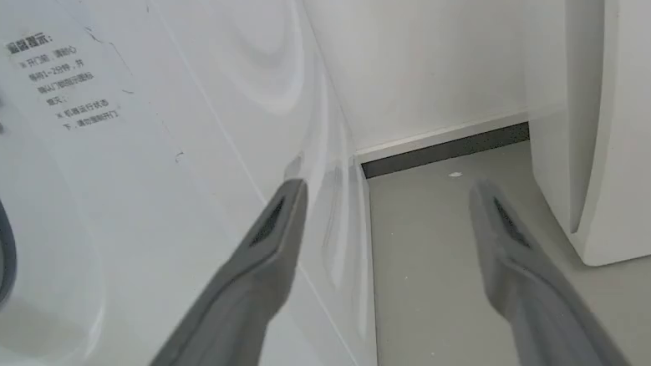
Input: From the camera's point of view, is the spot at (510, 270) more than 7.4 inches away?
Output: No.
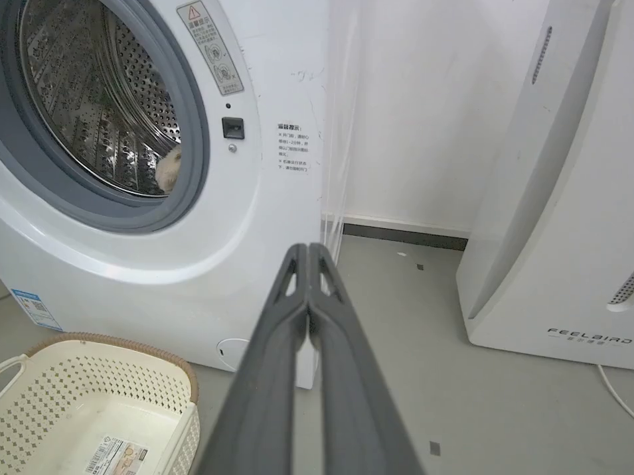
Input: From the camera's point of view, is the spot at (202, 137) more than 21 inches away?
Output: No.
